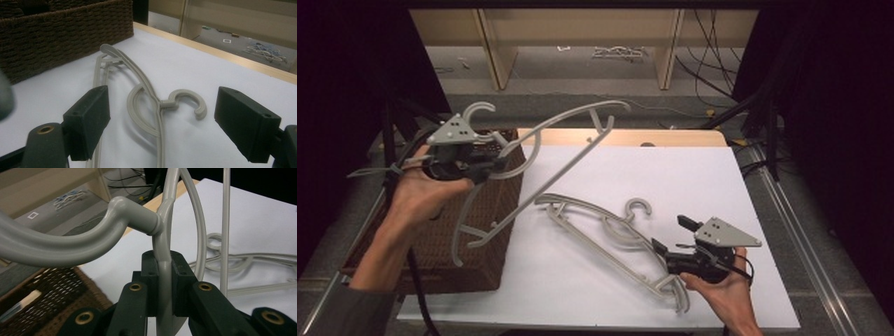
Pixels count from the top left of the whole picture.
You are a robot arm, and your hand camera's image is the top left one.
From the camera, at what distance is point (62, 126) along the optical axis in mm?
69

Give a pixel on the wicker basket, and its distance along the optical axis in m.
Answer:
(64, 31), 0.350 m

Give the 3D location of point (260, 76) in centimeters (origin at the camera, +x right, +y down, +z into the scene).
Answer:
(26.6, -1.7, 35.7)

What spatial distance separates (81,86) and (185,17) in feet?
5.33

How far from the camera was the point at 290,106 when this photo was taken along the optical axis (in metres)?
0.29

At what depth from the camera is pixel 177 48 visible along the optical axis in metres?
0.46

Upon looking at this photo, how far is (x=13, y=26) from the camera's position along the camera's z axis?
11.19 inches

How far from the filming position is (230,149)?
0.22 meters

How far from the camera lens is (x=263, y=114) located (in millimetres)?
68

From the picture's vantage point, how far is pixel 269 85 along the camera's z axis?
13.06 inches

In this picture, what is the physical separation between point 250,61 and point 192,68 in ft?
0.68

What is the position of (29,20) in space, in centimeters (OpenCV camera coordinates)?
(-23.3, -12.5, 29.7)

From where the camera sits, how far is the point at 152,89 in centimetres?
29.4

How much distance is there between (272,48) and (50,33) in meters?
2.30

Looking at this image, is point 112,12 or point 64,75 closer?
point 64,75

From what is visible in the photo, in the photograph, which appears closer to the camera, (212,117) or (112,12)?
(212,117)

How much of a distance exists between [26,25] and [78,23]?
104 mm

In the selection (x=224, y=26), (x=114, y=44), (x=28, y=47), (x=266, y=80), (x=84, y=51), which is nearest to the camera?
(x=28, y=47)
